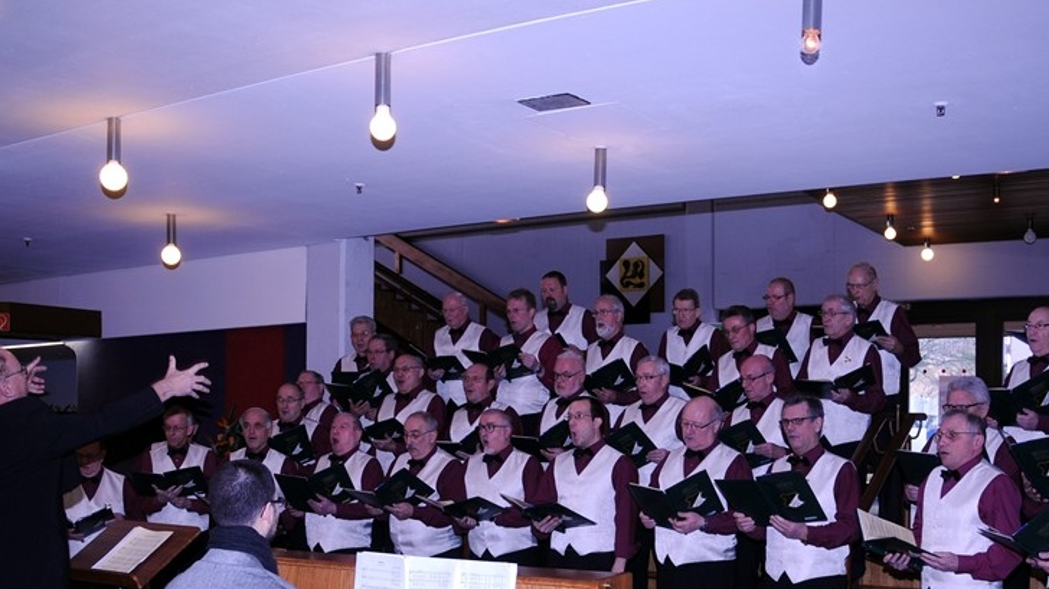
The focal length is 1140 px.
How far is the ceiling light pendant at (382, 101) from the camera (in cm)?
487.5
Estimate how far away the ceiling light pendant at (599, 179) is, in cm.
606.2
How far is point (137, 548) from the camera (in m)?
4.539
